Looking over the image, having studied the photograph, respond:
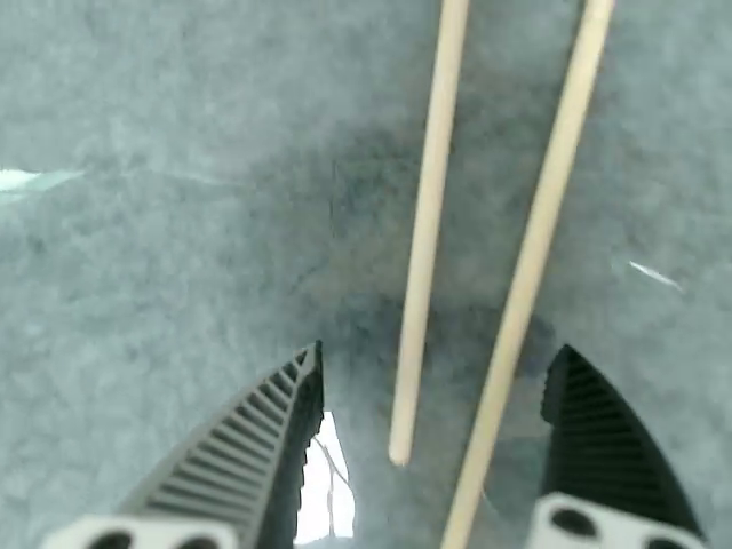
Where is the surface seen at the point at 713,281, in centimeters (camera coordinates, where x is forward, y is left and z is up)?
(12.6, -8.4, -0.1)

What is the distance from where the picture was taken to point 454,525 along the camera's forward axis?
134mm

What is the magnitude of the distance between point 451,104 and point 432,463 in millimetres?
89

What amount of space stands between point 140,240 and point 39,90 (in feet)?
0.137

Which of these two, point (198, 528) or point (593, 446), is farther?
point (593, 446)

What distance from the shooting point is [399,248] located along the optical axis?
0.414ft

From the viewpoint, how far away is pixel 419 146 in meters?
0.122

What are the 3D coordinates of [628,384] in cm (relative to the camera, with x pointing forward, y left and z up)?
(13.0, -6.6, -2.7)

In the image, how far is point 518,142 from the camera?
12.2cm

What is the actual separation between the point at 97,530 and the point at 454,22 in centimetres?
11.7

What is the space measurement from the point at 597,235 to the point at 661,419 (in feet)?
0.165

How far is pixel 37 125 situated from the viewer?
124 mm

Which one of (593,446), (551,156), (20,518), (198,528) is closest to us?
(198,528)

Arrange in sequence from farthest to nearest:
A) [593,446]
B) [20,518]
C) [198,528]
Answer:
[20,518] > [593,446] > [198,528]

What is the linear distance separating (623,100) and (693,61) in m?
0.018

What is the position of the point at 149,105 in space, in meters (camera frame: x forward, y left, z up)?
(0.123, 0.051, 0.040)

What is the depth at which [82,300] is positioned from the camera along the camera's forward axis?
13.0cm

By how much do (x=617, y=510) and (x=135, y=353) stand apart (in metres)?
0.111

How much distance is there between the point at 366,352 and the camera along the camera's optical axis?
0.130 metres

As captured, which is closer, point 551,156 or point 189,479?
point 189,479

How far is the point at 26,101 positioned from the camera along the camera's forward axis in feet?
0.404

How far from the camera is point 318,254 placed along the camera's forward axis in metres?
0.127
